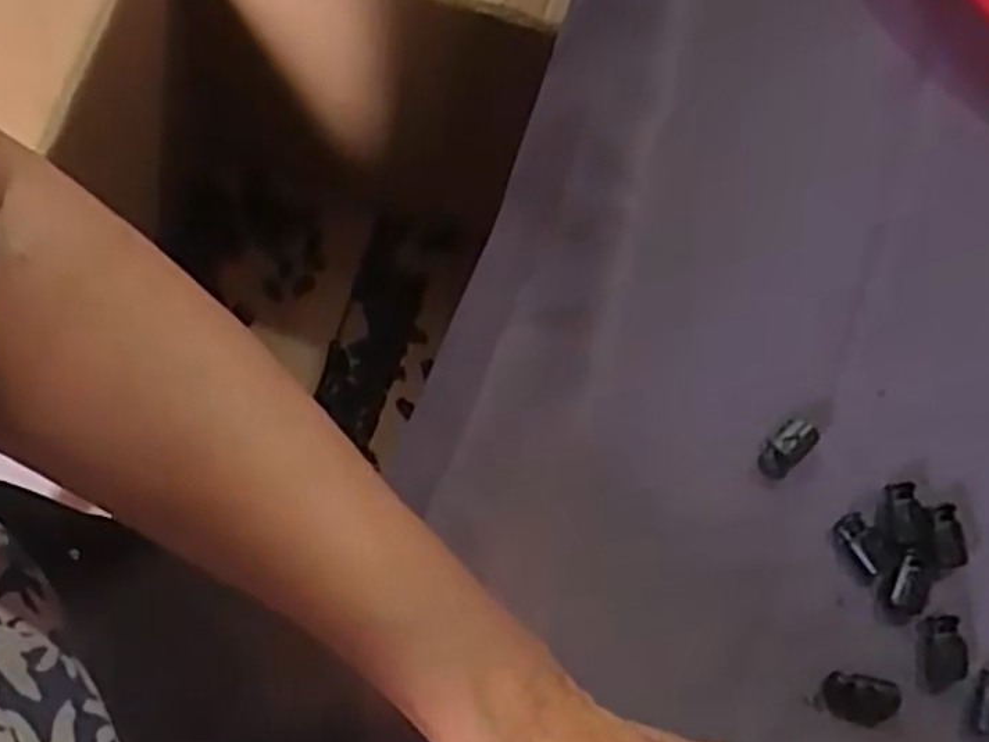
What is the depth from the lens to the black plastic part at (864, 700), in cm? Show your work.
Edge pixels: (818, 688), (899, 711)
Real size across the line of sight ≈ 2.6 cm
Size in pixels = sqrt((899 - 818)^2 + (711 - 688)^2) = 84 px
Focal length ≈ 940 px
Depth = focal length * real size / size in pixels = 940 * 2.6 / 84 = 29.1 cm
